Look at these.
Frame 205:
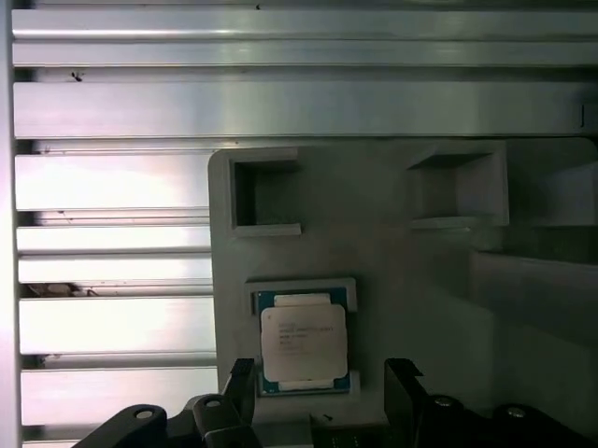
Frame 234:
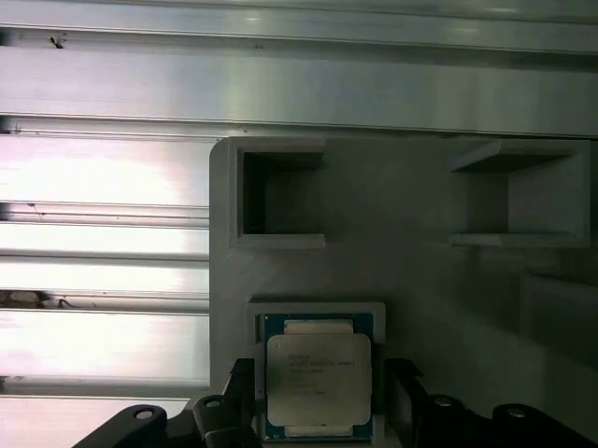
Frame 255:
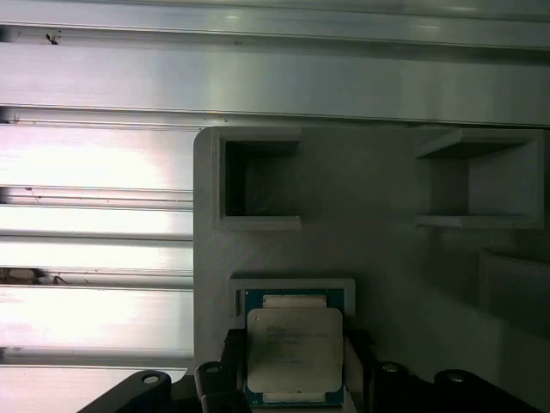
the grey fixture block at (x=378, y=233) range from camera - 16.6cm
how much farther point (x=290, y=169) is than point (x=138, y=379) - 6.1cm
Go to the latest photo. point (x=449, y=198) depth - 16.6cm
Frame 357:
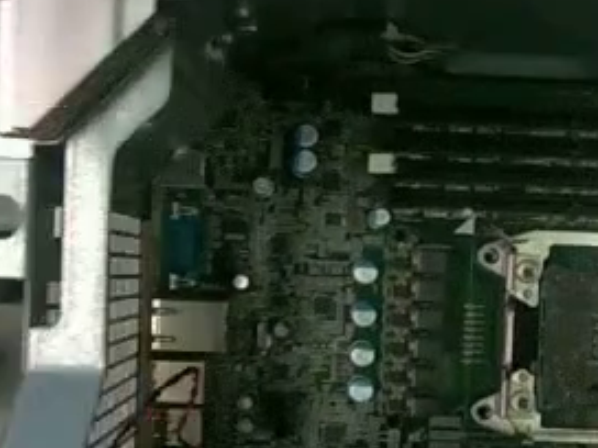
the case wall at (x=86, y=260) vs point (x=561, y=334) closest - the case wall at (x=86, y=260)
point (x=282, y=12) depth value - 24.5cm
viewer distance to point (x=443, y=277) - 31.2cm
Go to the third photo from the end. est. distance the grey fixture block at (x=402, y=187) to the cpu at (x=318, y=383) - 9.2cm
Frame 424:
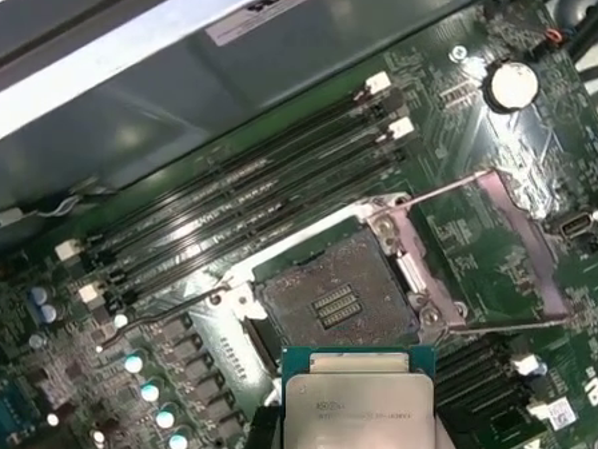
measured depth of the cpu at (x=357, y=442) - 15.2cm
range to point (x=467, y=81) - 23.2cm
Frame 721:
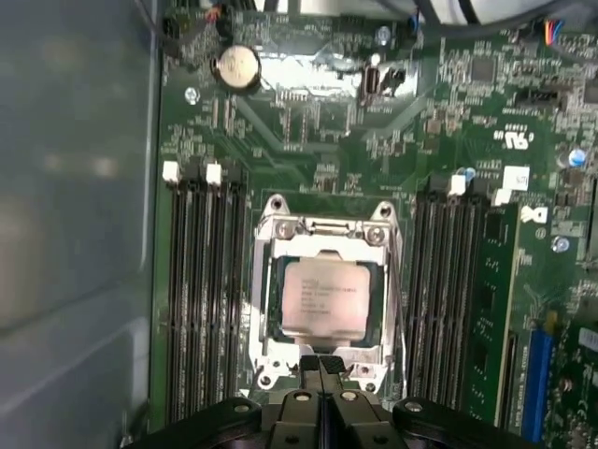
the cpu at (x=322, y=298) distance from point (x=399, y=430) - 8.6cm
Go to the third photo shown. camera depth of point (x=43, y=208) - 16.9cm
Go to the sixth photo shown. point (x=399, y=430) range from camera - 10.9cm
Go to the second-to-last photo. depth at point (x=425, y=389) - 15.0cm
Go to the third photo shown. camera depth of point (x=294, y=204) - 16.5cm
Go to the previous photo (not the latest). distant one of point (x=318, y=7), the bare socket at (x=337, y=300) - the bare socket at (x=337, y=300)
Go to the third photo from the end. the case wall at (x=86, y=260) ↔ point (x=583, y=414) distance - 20.3cm
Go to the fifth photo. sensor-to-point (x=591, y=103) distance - 23.0cm
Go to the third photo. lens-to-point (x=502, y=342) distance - 16.9cm
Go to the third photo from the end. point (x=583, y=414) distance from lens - 30.6cm
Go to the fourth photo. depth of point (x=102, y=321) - 18.0cm
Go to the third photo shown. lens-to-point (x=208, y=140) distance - 16.3cm
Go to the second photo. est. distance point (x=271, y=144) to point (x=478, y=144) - 9.8cm
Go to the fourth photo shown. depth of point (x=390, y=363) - 31.1cm
